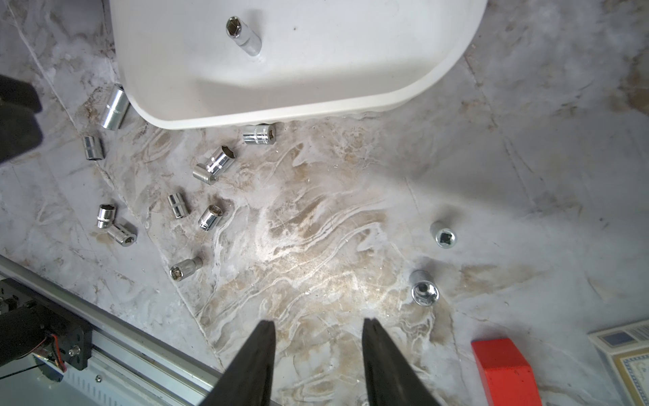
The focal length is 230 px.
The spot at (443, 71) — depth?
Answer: 11.4 cm
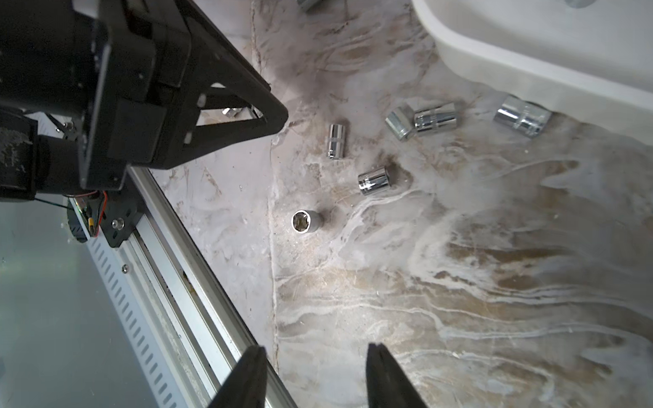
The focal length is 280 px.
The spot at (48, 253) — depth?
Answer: 41.2 cm
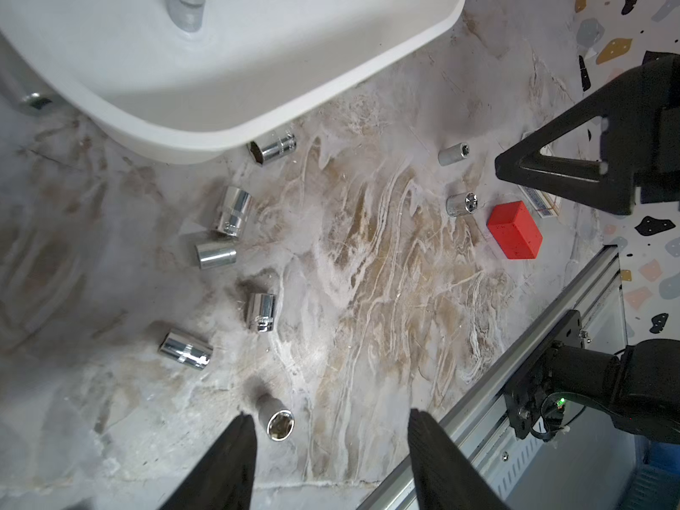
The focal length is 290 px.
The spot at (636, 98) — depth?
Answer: 14.7 cm
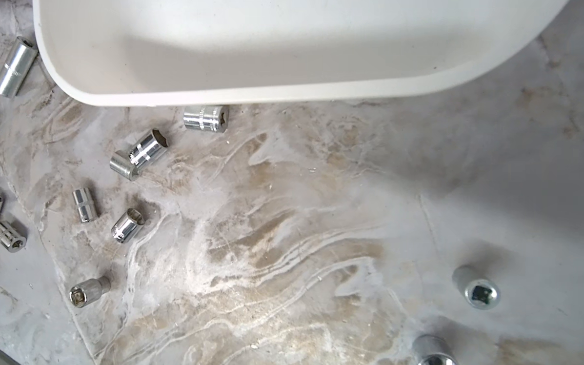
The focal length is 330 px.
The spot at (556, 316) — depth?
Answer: 19.1 cm
